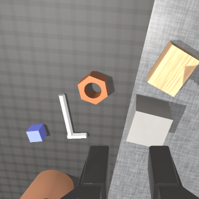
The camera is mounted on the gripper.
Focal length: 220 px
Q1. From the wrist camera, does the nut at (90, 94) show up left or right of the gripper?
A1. left

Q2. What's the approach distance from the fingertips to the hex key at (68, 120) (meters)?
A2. 0.15 m

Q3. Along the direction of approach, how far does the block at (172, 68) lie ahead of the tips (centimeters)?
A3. 13 cm

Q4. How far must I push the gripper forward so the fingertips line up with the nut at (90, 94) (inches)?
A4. 6 in

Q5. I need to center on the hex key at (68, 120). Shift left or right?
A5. left

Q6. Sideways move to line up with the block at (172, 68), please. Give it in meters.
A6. right by 0.05 m

